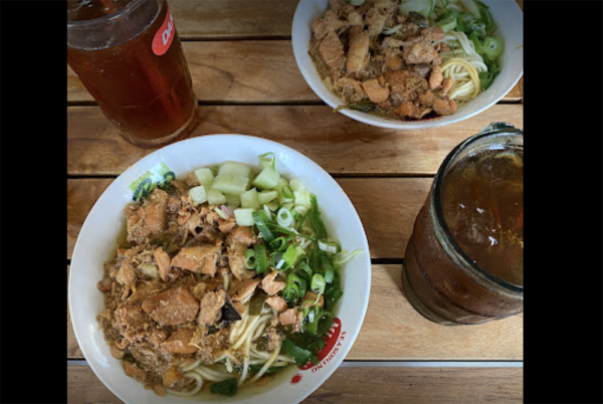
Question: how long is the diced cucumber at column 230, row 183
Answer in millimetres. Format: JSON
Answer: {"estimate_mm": 25}

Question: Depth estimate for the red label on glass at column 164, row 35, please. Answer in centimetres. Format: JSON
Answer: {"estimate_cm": 43.8}

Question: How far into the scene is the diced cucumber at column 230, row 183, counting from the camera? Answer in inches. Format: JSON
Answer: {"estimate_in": 17.7}

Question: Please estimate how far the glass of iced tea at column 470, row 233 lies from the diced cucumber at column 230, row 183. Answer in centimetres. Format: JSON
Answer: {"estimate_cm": 17.2}

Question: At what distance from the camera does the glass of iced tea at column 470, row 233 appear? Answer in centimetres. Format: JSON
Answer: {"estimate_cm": 35.5}

